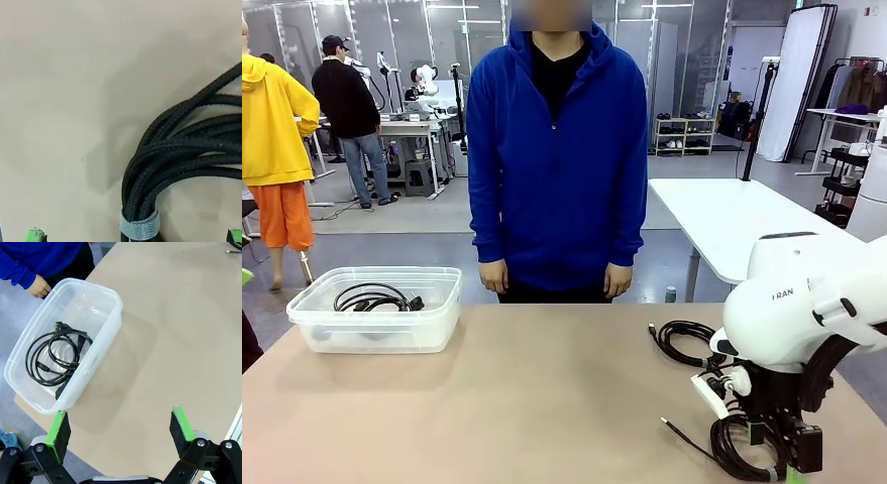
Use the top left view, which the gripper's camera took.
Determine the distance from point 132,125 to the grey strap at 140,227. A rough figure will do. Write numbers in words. two inches
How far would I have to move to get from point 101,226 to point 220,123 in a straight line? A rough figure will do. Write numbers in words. four inches
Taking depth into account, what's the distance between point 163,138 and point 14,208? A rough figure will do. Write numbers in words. four inches
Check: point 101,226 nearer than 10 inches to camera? yes
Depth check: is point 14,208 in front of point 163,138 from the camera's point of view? no
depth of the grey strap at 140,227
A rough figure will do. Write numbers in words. six inches
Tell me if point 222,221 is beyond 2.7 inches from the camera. yes
